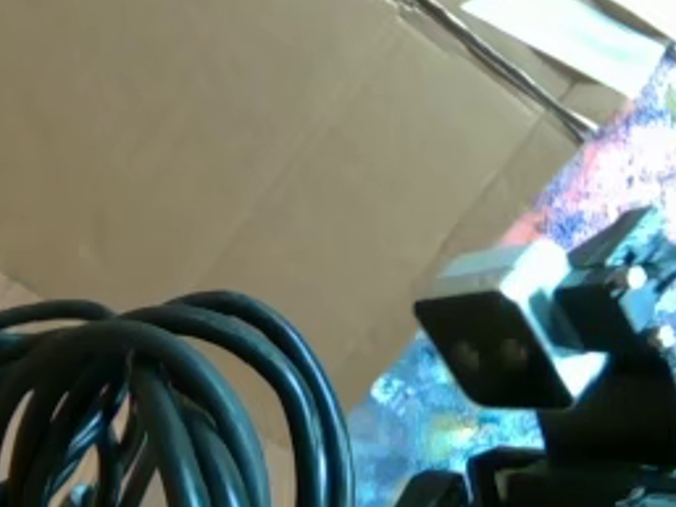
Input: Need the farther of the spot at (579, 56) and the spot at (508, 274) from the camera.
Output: the spot at (579, 56)
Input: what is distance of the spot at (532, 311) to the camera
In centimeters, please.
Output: 22.9 cm
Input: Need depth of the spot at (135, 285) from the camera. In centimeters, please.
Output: 85.2 cm
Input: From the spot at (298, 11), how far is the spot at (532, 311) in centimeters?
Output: 61.1 cm
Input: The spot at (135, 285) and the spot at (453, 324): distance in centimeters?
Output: 64.9 cm
